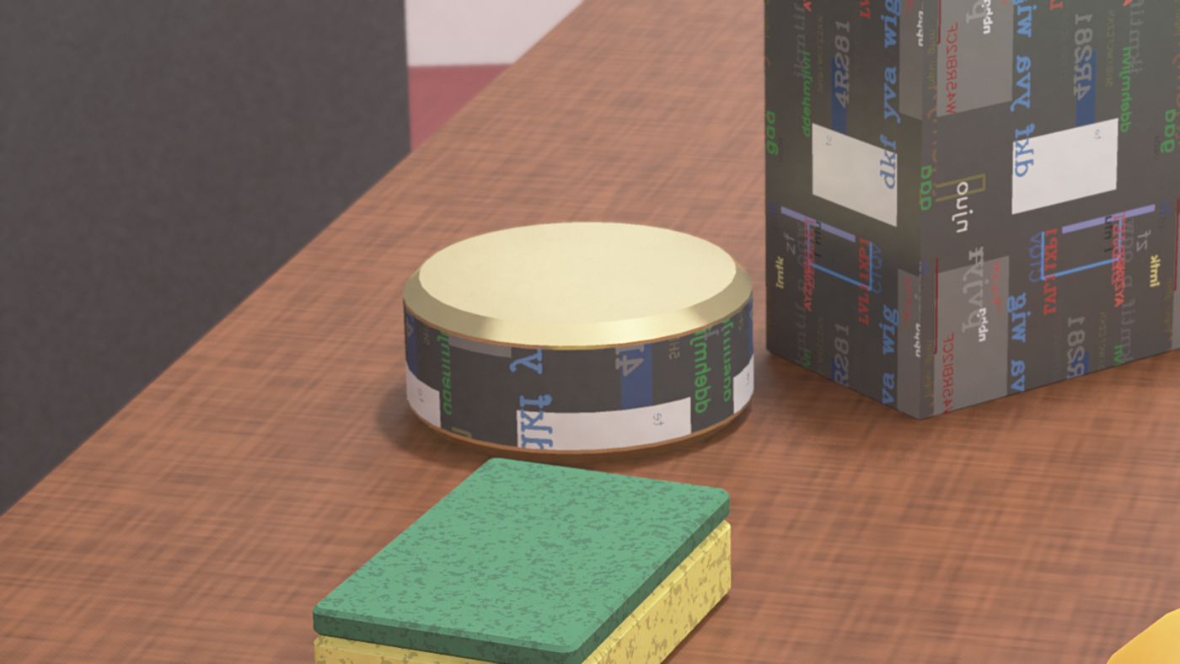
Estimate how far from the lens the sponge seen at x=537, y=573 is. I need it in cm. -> 73.9
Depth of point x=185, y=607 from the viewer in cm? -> 78.8
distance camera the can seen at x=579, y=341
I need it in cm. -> 84.8
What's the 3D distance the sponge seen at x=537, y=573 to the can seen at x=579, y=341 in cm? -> 11.9
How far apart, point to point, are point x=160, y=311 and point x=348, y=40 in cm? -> 24.5
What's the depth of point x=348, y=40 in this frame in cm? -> 170.7
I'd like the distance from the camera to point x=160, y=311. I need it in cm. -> 150.9
